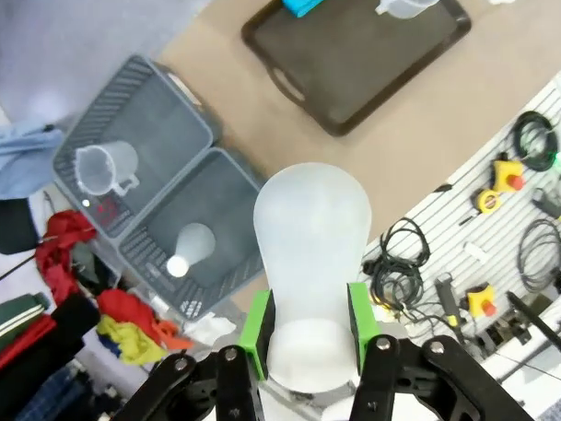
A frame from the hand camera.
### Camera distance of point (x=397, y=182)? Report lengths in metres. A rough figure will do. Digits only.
0.66

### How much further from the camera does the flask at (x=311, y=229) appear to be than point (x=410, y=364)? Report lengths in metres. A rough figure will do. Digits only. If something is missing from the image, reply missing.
0.08

